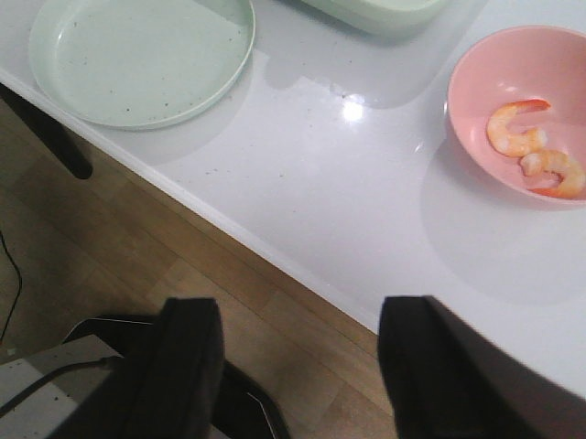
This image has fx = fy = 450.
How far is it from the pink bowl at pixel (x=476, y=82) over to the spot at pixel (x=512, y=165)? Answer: 6.6 cm
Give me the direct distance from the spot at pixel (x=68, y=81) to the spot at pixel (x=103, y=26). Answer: 6.2 cm
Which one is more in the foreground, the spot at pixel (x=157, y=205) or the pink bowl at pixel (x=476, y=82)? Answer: The pink bowl at pixel (x=476, y=82)
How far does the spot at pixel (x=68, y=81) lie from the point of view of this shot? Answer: 37.7 cm
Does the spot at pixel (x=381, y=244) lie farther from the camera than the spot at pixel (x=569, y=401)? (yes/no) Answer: Yes
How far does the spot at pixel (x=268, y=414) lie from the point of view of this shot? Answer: 97.1 cm
